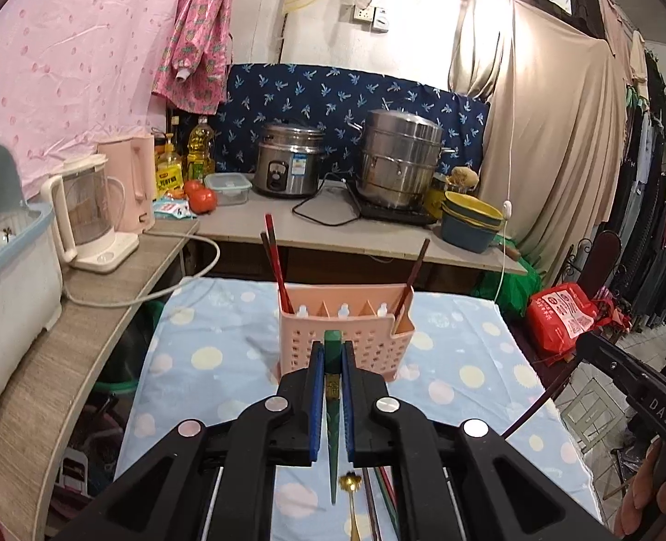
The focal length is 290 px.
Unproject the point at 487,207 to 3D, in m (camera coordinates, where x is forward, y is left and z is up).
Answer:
(0.899, -0.557, 0.230)

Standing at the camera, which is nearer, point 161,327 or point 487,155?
point 161,327

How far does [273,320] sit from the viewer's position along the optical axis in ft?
1.658

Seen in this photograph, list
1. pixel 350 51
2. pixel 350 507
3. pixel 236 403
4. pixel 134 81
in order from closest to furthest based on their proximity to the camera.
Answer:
pixel 350 507 < pixel 236 403 < pixel 134 81 < pixel 350 51

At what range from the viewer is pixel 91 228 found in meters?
0.414

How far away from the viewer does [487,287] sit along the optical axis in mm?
969

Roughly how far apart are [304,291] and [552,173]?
131.5 cm

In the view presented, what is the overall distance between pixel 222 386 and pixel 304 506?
8.12 inches

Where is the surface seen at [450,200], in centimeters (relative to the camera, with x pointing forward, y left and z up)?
(83.1, -37.4, 22.4)

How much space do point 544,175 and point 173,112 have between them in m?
1.648

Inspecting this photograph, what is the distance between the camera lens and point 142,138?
456 millimetres

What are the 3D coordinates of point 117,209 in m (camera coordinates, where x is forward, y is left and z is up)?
(0.506, 0.495, 0.142)

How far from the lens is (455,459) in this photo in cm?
6.2

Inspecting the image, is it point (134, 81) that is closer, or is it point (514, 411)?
point (514, 411)

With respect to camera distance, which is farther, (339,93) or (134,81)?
(339,93)

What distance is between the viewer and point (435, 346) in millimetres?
498

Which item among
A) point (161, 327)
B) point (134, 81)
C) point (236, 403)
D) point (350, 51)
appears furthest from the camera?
point (350, 51)

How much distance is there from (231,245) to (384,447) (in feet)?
2.724

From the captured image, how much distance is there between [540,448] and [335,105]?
4.155 feet

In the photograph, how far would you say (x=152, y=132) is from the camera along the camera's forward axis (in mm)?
833

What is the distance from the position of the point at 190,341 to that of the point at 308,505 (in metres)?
0.318

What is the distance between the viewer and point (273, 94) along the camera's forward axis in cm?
99.8

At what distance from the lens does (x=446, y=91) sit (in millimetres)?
1005
